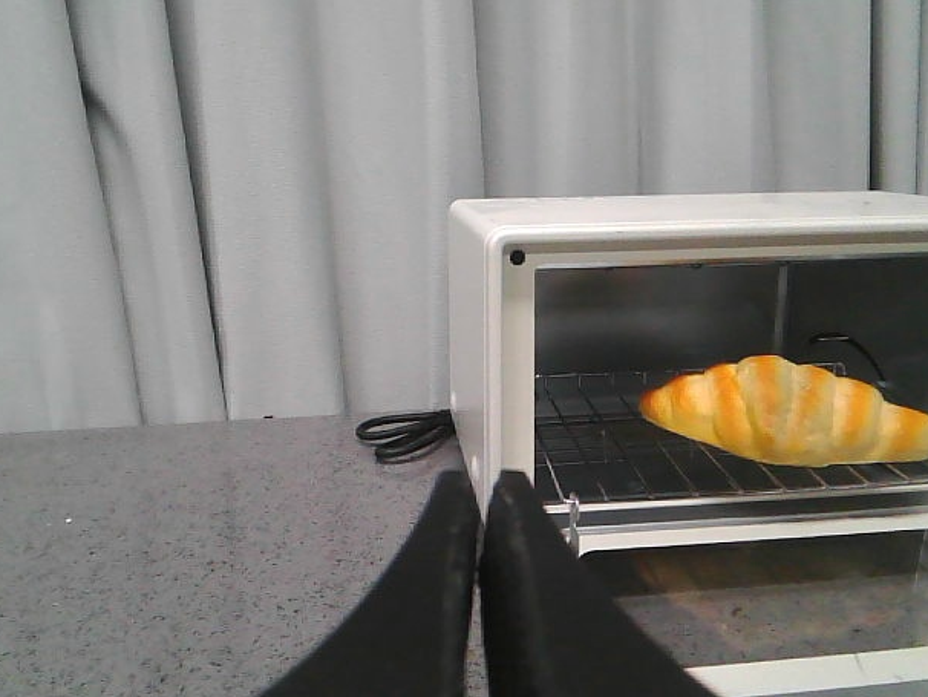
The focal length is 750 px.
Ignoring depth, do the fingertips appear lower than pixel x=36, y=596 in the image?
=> No.
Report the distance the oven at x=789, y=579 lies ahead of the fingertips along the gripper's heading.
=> Approx. 256 mm.
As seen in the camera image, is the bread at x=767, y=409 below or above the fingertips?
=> Above.
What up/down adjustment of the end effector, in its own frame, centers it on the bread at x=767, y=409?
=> 116 mm down.
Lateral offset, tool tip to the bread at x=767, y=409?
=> 154 mm to the right.
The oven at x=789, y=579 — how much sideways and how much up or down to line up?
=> 181 mm to the right, 226 mm down.
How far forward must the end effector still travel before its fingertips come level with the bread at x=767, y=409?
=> Approx. 255 mm.
